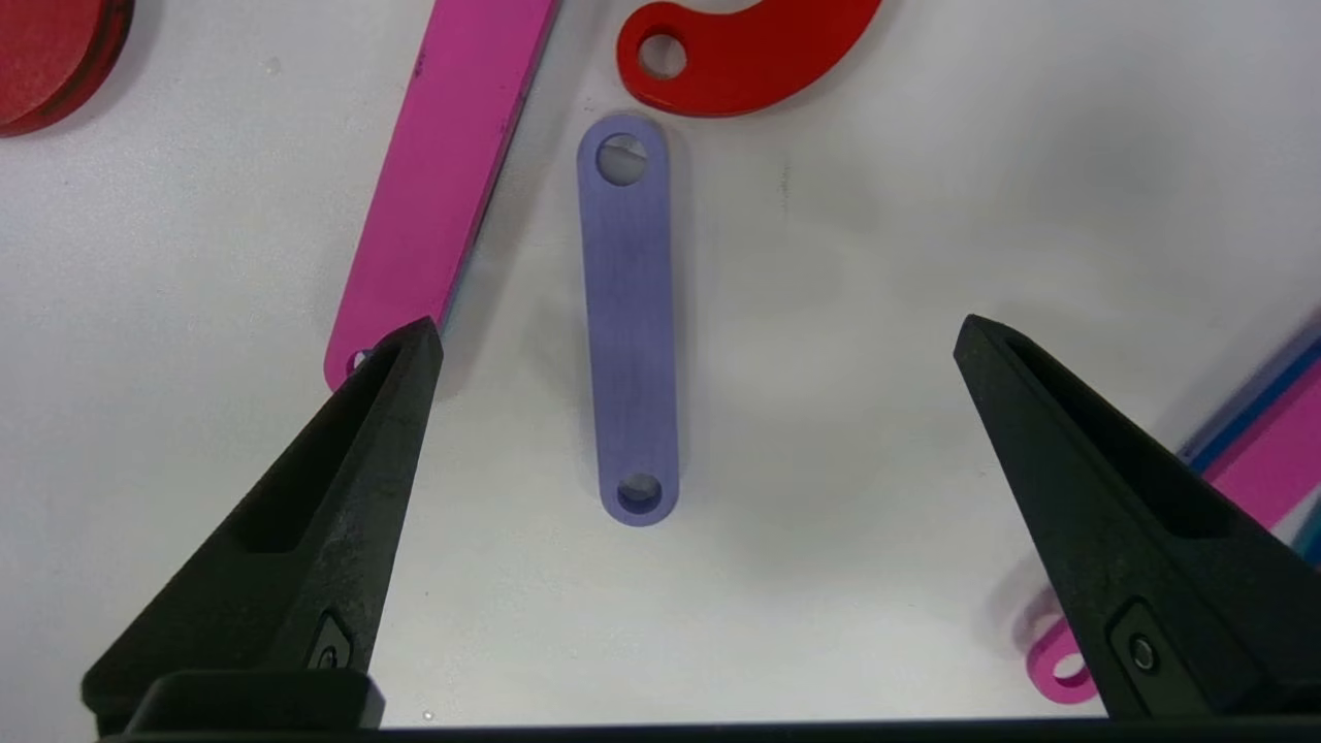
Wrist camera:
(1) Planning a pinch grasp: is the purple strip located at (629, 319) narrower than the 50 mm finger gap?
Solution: Yes
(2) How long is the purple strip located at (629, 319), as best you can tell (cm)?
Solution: ~9.0 cm
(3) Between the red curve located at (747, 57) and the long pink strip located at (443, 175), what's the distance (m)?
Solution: ~0.064 m
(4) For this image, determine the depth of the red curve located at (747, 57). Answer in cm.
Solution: ~12.9 cm
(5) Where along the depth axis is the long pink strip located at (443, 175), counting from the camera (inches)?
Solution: ~5.1 in
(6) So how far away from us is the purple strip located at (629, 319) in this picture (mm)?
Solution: ~142 mm
